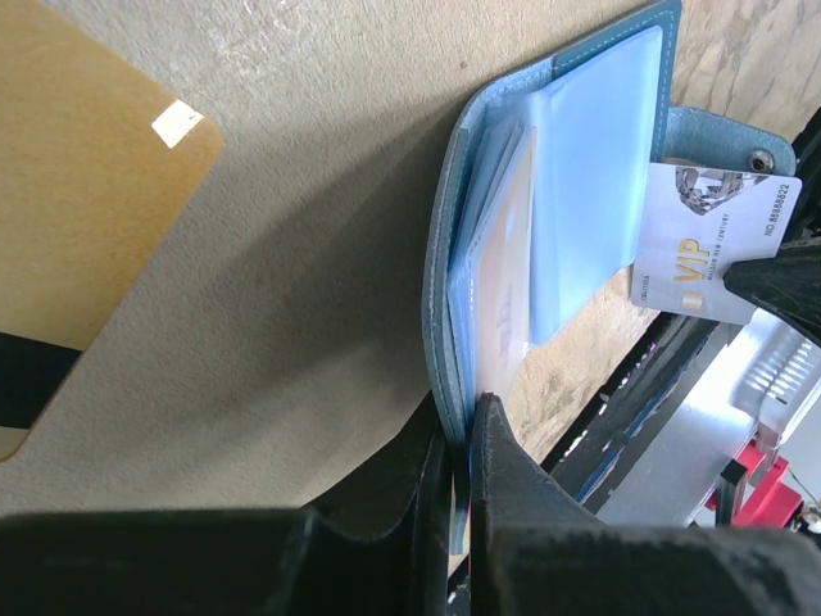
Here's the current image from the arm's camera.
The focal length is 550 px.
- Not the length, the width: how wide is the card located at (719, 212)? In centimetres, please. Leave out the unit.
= 5.2
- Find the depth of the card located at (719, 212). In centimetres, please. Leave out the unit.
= 20.5
